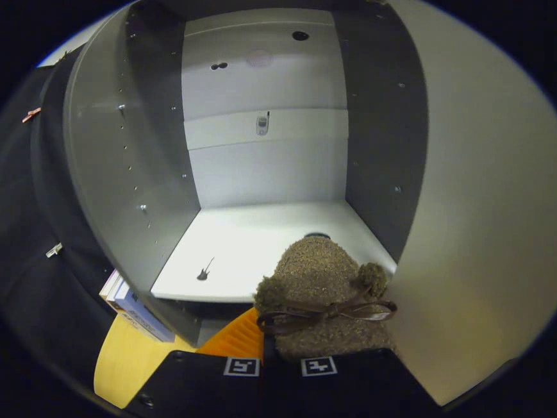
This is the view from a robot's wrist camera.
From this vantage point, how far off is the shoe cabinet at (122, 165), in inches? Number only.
8.0
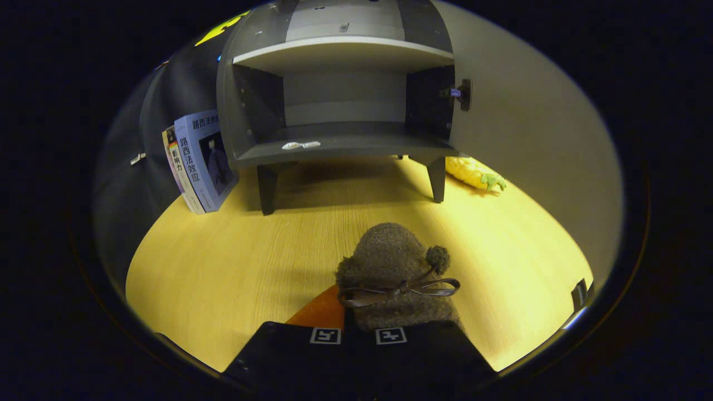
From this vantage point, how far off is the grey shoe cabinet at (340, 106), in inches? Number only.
16.3
